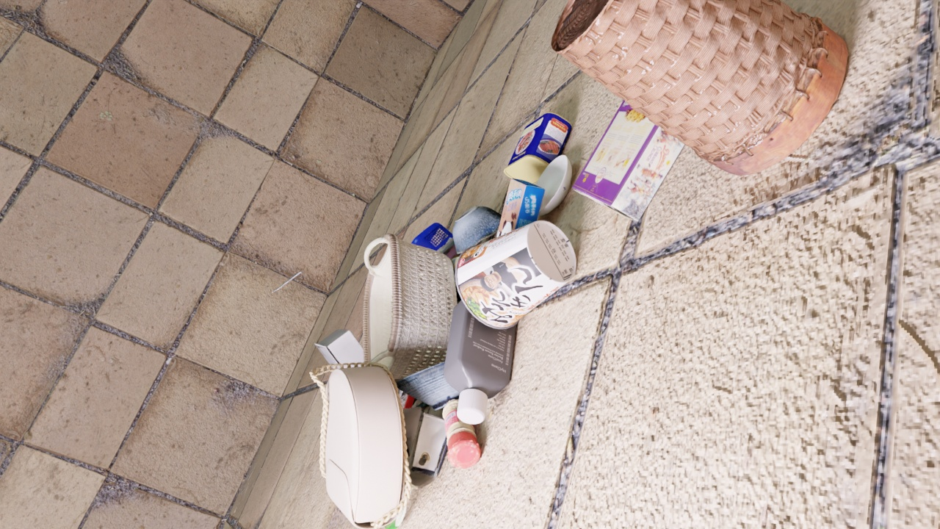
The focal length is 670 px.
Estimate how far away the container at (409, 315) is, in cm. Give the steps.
Endpoints: (398, 239), (395, 379)
Real span: about 23.9 cm
Apparent span = sqrt((398 - 395)^2 + (379 - 239)^2) = 140 px
Depth = focal length * real span / apparent span = 670 * 23.9 / 140 = 114.4 cm
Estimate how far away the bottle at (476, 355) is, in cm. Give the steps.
Endpoints: (460, 301), (478, 424)
Real span: about 16.5 cm
Apparent span = sqrt((478 - 460)^2 + (424 - 301)^2) = 124 px
Depth = focal length * real span / apparent span = 670 * 16.5 / 124 = 89.2 cm
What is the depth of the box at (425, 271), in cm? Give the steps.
Endpoints: (398, 241), (456, 303)
Real span: about 16.8 cm
Apparent span = sqrt((456 - 398)^2 + (303 - 241)^2) = 85 px
Depth = focal length * real span / apparent span = 670 * 16.8 / 85 = 132.4 cm
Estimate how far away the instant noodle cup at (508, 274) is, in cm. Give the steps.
Endpoints: (460, 298), (575, 252)
Real span: about 16.3 cm
Apparent span = sqrt((575 - 460)^2 + (298 - 252)^2) = 124 px
Depth = focal length * real span / apparent span = 670 * 16.3 / 124 = 88.1 cm
